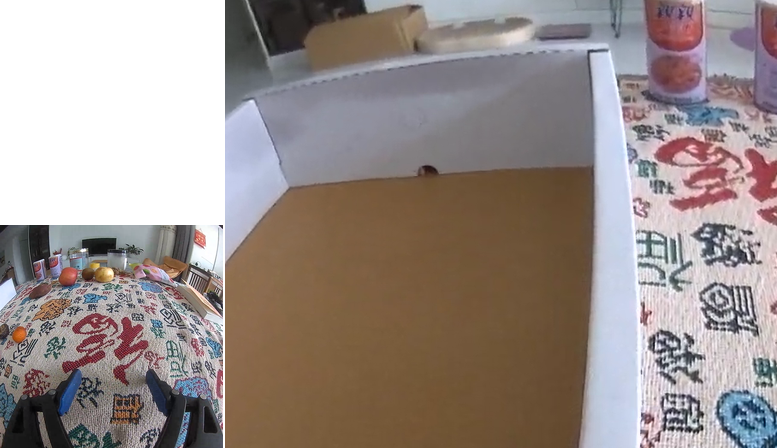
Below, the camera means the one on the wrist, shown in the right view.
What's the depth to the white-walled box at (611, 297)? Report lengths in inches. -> Looks like 6.5 inches.
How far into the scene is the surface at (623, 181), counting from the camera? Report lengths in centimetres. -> I'd estimate 22.0 centimetres.
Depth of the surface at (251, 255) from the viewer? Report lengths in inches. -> About 15.2 inches.
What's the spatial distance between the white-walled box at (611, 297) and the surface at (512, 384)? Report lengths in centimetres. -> Straight line: 11.1 centimetres.
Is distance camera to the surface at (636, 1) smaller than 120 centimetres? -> No
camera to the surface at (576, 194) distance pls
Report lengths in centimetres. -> I'd estimate 38.5 centimetres.
